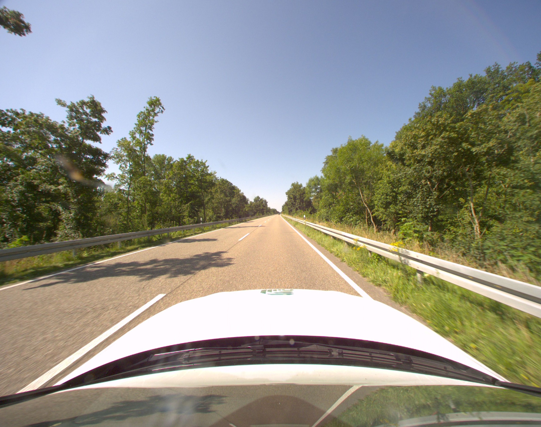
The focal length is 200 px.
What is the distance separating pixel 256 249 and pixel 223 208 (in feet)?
119

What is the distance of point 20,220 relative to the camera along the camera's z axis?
10108 mm

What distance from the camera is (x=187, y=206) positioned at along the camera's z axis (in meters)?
33.3

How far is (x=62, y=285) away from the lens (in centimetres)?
458

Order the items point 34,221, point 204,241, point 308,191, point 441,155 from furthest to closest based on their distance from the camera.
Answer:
point 308,191, point 34,221, point 204,241, point 441,155

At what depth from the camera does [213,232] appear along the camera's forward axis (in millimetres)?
17472

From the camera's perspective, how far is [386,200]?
1147 centimetres

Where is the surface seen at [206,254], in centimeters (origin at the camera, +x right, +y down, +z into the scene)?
(-267, 162, 791)

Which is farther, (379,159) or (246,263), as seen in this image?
(379,159)

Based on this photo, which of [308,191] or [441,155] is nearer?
[441,155]

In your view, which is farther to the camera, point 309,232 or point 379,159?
point 379,159

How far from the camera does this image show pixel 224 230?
2039 cm

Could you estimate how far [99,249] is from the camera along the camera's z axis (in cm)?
1004

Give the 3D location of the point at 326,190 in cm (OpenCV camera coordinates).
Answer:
(573, -237, 2205)

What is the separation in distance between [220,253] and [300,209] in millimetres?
49859

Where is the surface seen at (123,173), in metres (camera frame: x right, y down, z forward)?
(-13.51, -3.42, 18.19)

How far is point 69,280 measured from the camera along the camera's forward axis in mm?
4978

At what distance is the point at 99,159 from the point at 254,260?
40.4 ft

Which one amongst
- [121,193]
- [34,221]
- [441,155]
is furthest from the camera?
[121,193]

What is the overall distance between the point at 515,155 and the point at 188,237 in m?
18.5

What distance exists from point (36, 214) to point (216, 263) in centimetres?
1393

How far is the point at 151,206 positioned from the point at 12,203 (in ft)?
44.5

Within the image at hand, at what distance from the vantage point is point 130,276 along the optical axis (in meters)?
5.19
